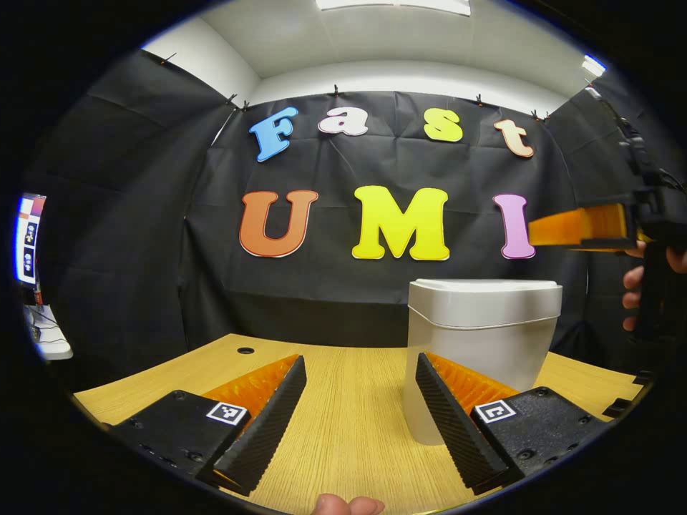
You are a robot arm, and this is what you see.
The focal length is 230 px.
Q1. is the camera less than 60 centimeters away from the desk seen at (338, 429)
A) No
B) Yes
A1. B

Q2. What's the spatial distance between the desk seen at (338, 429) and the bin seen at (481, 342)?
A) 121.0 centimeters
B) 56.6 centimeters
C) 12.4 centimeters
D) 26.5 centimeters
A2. D

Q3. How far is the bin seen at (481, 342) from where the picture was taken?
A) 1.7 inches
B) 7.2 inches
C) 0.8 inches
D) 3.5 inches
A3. B

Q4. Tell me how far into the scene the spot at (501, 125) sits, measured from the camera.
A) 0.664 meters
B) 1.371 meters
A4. A

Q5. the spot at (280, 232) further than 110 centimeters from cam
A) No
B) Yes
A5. A

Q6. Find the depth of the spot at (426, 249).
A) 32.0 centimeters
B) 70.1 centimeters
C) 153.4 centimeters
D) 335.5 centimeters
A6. B

